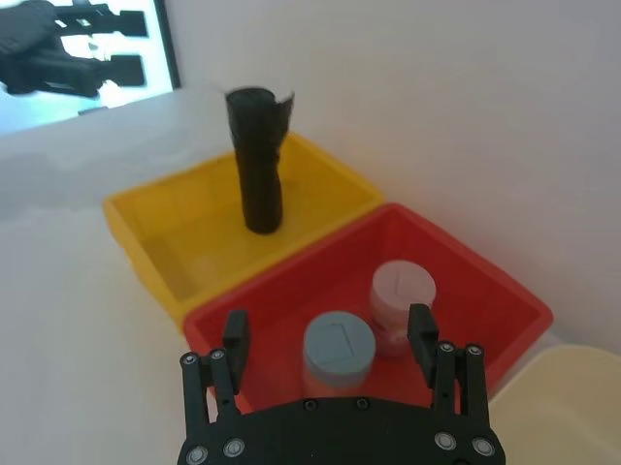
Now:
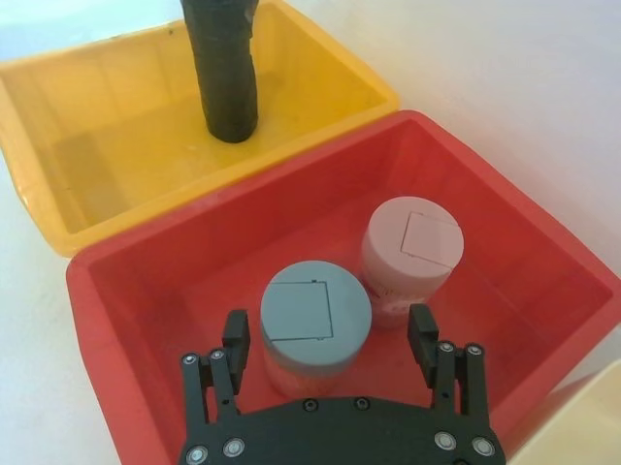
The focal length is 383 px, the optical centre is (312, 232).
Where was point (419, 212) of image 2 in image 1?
[405, 268]
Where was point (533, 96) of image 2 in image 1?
[473, 187]
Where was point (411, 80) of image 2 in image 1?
[390, 180]
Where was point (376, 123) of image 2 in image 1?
[370, 214]
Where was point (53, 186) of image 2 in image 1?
[154, 273]
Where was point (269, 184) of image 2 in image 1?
[303, 260]
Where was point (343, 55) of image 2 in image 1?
[340, 169]
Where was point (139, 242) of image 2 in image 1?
[224, 304]
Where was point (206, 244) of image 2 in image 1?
[262, 305]
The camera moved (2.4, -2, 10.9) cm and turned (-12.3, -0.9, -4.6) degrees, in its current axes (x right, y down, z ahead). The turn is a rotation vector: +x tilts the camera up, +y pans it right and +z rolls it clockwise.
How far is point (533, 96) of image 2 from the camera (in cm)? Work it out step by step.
In image 1: (473, 187)
Lens distortion: small
With the camera's turn undone = (473, 187) rotated by (12.3, 0.9, 4.6) degrees = (495, 114)
Disparity in x = 495 - 533 = -38 px
Pixels from centre = 495 - 312 = 183 px
Depth = (focal length · move right - pixels from centre · move ahead) / disparity = (383 · 2.4 - 183 · 10.9) / (-38) = (919.2 - 1994.7) / (-38) = -1075.5 / (-38) = 28.3 cm
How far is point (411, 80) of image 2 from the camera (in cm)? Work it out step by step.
In image 1: (390, 180)
Lens distortion: small
With the camera's turn undone = (390, 180) rotated by (12.3, 0.9, 4.6) degrees = (408, 99)
Disparity in y = 99 - 80 = 19 px
Pixels from centre = 99 - 232 = -133 px
Depth = (focal length · move down - pixels from centre · move ahead) / disparity = (383 · (-2) - (-133) · 10.9) / 19 = (-766 - (-1449.7)) / 19 = 683.7 / 19 = 36.0 cm
